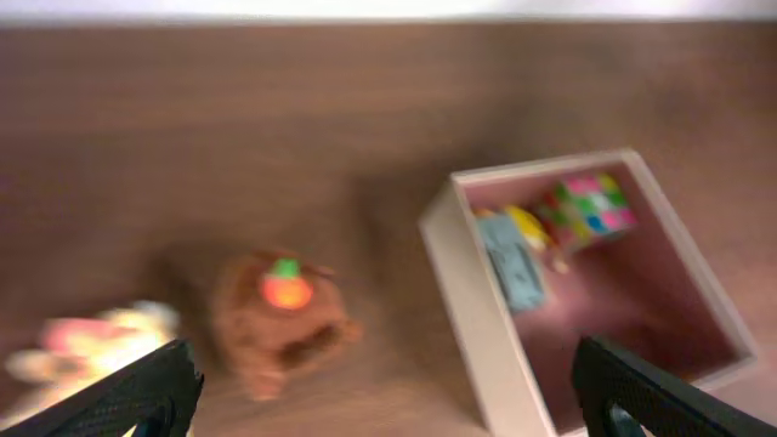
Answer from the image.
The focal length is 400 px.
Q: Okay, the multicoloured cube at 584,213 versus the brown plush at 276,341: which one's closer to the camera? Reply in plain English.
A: Between the multicoloured cube at 584,213 and the brown plush at 276,341, the one more in the foreground is the brown plush.
